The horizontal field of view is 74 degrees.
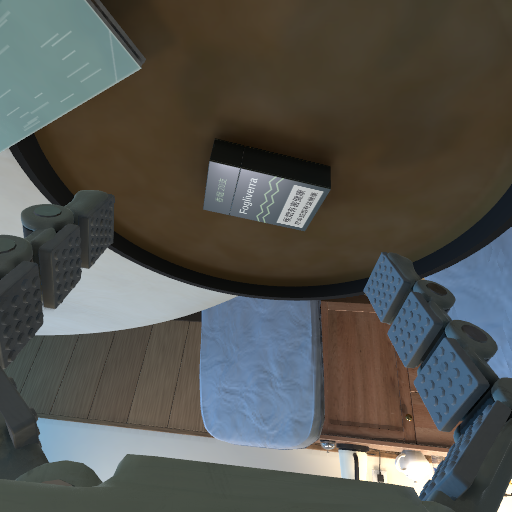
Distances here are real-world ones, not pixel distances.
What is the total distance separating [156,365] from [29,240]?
2.659m

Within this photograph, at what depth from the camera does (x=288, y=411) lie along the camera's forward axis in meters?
0.860

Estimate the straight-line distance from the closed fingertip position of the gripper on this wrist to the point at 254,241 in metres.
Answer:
0.204

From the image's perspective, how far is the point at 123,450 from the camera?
227.0 centimetres

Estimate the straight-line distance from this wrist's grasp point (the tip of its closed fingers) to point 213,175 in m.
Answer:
0.110

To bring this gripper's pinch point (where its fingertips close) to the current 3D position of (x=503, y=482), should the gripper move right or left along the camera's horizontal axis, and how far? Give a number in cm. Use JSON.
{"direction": "right", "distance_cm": 5.6}

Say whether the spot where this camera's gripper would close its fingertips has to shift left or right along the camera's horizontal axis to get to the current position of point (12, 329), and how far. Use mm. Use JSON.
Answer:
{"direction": "left", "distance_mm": 57}

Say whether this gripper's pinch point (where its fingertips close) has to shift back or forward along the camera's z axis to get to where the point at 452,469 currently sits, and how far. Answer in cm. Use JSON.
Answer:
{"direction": "back", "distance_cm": 8.3}

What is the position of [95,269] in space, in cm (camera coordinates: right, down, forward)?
(-22.1, 1.9, 46.4)

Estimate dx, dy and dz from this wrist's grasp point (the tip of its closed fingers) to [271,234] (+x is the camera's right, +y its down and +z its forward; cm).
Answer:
(1.8, -1.7, 18.9)

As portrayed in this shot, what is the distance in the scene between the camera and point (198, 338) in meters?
2.606

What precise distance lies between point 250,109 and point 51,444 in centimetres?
290.6

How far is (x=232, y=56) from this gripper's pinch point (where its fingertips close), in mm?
116

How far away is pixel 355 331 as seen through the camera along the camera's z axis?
2038 millimetres

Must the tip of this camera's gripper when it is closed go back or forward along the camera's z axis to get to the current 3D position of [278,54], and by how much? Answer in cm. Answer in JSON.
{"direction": "forward", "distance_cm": 3.7}

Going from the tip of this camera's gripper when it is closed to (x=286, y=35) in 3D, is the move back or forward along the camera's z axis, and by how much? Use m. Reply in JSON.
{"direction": "forward", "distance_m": 0.028}

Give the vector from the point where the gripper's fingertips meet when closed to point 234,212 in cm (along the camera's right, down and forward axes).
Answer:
(-1.5, -3.1, 12.7)

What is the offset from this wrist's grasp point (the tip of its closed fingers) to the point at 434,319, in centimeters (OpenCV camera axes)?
(6.2, 2.6, -3.8)

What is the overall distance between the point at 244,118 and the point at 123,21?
0.277 feet

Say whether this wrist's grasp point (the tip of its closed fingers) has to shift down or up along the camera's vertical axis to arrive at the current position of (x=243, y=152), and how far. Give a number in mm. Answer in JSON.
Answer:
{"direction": "up", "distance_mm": 70}
